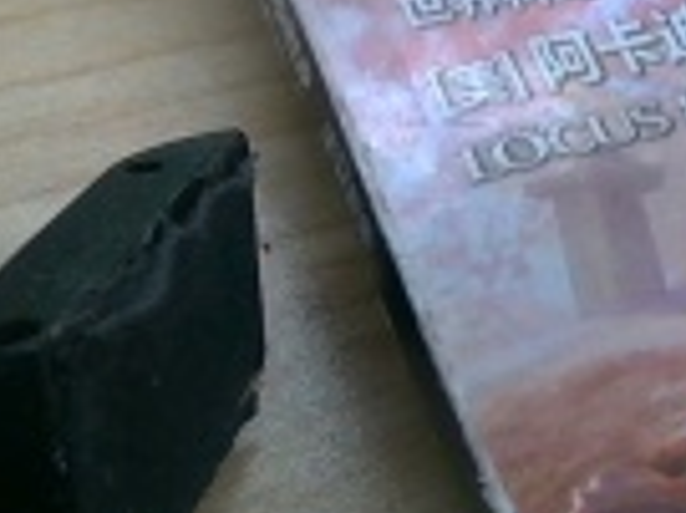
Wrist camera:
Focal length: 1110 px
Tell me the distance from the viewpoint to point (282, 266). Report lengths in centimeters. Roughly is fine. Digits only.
11
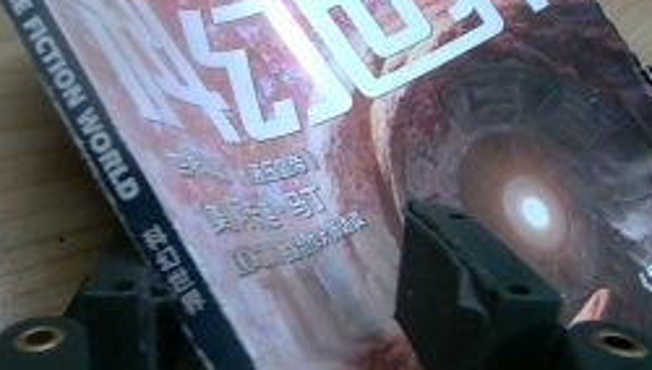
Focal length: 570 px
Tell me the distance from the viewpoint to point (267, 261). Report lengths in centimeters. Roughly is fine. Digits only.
9
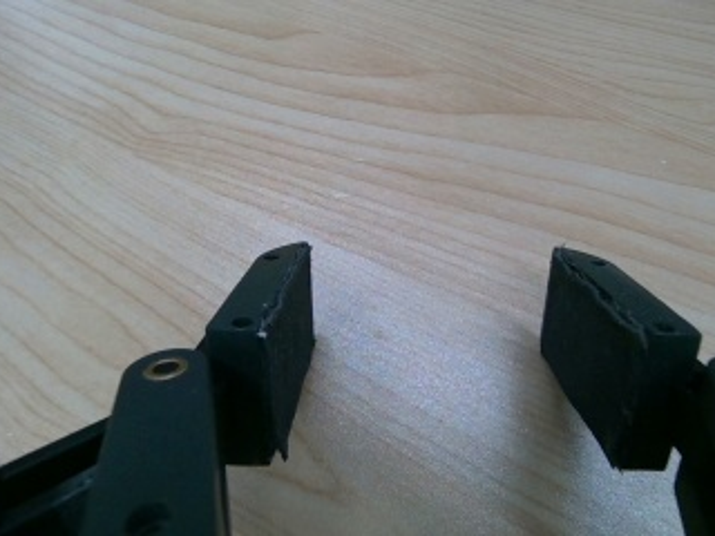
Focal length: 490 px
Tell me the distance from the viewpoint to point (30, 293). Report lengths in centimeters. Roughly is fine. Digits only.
12
